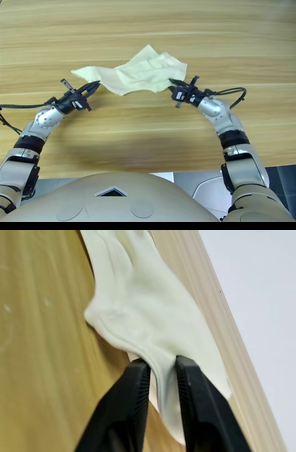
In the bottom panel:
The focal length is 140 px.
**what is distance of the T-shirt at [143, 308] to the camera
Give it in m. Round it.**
0.12

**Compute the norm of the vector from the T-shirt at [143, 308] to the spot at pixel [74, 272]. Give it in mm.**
67

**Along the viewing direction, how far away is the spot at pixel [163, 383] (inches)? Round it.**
3

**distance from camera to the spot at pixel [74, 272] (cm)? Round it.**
12

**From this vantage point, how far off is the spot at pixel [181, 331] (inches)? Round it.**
5

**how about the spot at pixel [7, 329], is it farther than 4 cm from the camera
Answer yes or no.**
Yes.

